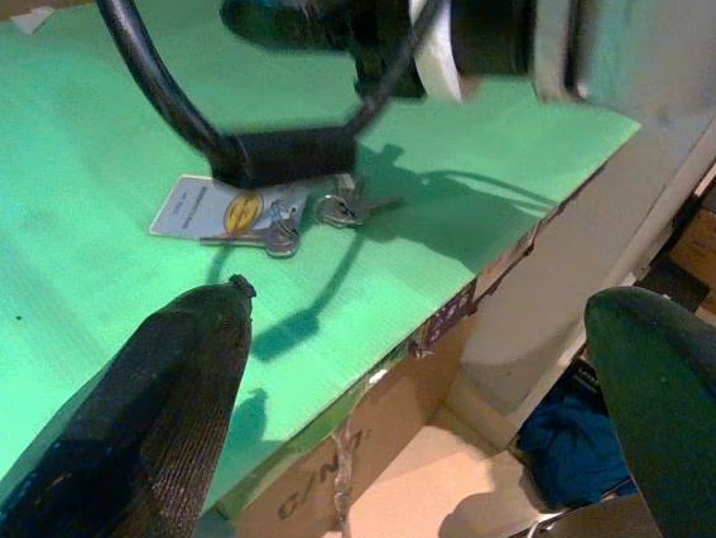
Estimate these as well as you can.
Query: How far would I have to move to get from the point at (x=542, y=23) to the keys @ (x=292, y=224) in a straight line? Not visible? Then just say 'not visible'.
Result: Approx. 0.187 m.
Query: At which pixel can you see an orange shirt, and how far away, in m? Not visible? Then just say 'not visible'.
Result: not visible
